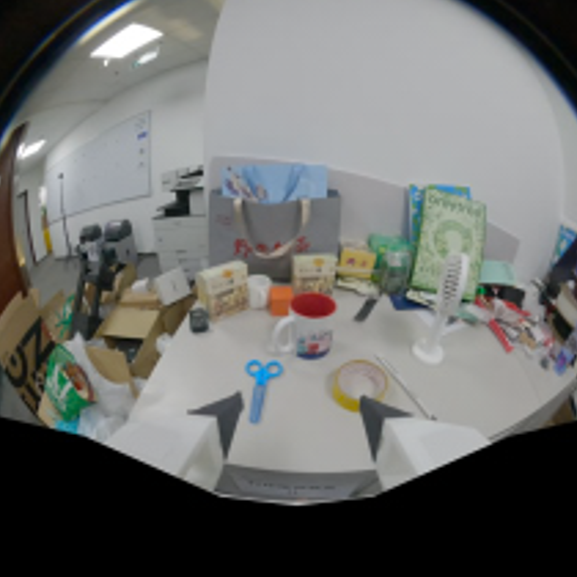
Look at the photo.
- depth at point (x=136, y=168) (mm): 2327
- closest to lens, point (x=383, y=298) or point (x=451, y=267): point (x=451, y=267)
- point (x=311, y=303) / point (x=451, y=267) distance (mm): 259
- 3D distance between point (x=201, y=380) and point (x=136, y=168) (mm): 3172
- distance point (x=495, y=254) to point (x=383, y=298) (mm): 555
- estimated depth of point (x=495, y=254) (mm): 640
